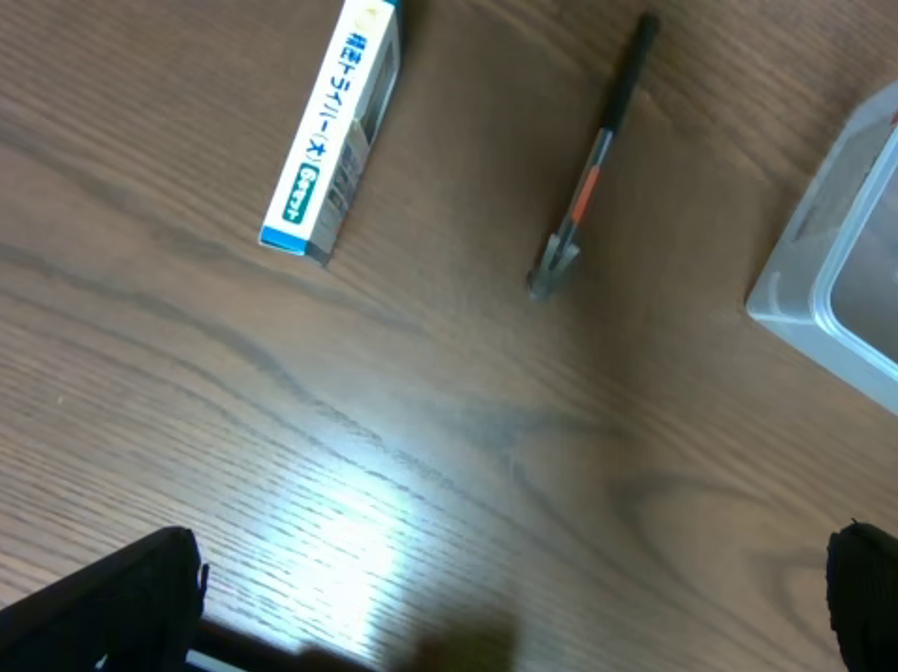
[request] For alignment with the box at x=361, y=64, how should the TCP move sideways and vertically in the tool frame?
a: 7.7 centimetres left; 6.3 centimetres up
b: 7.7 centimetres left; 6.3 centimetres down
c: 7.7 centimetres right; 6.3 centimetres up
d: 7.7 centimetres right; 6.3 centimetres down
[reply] a
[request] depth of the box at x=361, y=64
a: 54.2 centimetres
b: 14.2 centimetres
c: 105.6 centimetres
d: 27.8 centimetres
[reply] d
